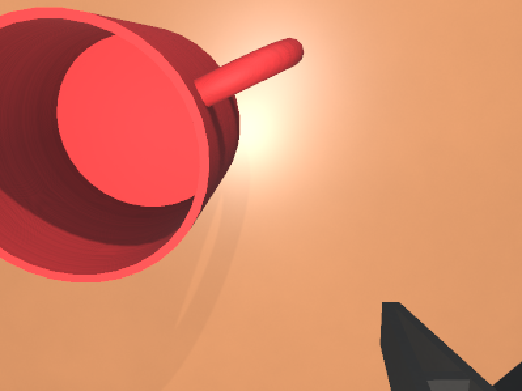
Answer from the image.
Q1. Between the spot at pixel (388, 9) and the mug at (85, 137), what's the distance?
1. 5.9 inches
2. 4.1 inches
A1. 1.

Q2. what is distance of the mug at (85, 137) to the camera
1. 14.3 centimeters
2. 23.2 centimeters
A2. 2.

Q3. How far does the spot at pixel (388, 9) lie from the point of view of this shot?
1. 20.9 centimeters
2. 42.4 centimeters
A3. 1.

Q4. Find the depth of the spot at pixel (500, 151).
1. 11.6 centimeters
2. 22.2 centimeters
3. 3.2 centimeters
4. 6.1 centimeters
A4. 2.

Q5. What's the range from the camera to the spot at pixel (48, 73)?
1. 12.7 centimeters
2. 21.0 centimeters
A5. 2.

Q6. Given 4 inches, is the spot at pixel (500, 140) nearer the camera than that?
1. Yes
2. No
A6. 2.

